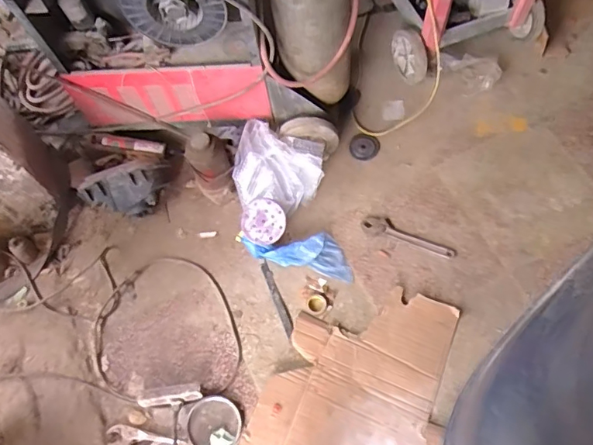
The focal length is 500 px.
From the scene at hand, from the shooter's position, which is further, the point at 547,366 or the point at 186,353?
the point at 186,353

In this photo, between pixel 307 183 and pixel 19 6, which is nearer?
pixel 19 6

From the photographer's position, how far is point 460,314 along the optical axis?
1.42 m

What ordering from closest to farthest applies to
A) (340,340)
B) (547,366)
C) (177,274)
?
(547,366)
(340,340)
(177,274)

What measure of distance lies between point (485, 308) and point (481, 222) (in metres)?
0.26

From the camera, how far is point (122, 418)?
55.05 inches

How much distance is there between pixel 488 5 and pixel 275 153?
0.88 meters

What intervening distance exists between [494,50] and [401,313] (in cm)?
99.5

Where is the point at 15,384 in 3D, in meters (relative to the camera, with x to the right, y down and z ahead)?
(-0.801, 0.461, 1.438)

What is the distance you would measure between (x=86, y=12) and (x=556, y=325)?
1330 millimetres

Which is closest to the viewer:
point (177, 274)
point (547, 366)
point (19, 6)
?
point (547, 366)

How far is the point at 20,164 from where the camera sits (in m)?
1.37

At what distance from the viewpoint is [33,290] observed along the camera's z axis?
1558 mm

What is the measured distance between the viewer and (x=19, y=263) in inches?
61.52

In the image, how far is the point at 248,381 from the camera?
4.638 ft

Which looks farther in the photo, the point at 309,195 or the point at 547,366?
the point at 309,195

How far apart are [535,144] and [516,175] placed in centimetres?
11.8

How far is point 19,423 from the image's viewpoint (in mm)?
1402

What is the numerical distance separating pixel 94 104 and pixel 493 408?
1422mm

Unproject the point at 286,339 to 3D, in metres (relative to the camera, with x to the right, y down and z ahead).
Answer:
(-0.029, 0.334, 1.445)

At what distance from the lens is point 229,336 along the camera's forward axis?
1465 millimetres

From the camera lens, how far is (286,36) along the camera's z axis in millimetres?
1360

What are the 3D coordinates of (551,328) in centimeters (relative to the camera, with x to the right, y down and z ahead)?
(31.6, 13.1, 62.6)
